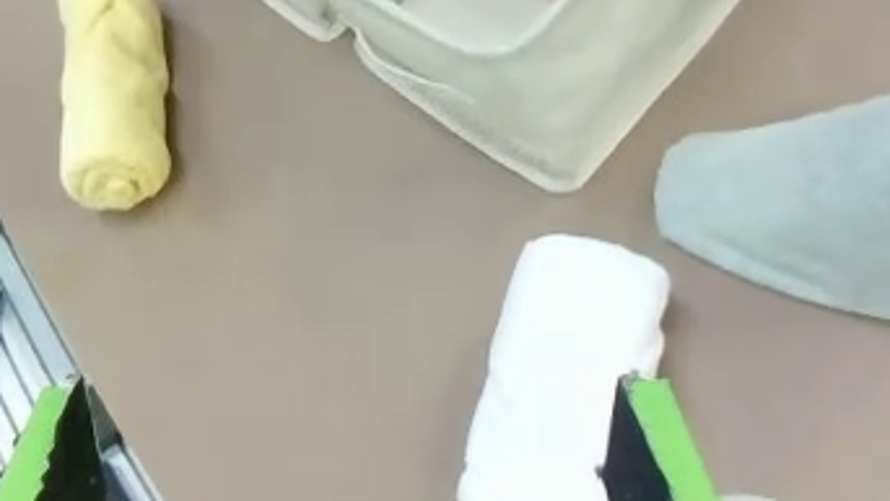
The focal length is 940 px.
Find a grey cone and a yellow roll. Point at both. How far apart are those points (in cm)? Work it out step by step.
Grey cone: pixel (862, 208), depth ≈ 37.8 cm
Yellow roll: pixel (112, 151), depth ≈ 66.2 cm
Gap in the image plane ≈ 39.6 cm
Depth gap = 66.2 - 37.8 = 28.4 cm
Distance = √(gap in the image plane² + depth gap²) = √(39.6² + 28.4²) = 48.7 cm
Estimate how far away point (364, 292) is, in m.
0.605
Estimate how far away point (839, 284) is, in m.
0.443
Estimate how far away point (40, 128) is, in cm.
82.1
